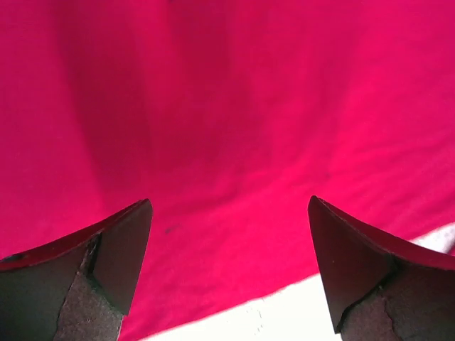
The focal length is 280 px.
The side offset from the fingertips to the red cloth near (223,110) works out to 0.3 centimetres left.
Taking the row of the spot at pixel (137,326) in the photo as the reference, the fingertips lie above it.
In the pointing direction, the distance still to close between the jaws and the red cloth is 4.5 centimetres.
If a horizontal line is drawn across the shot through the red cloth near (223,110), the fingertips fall below it.
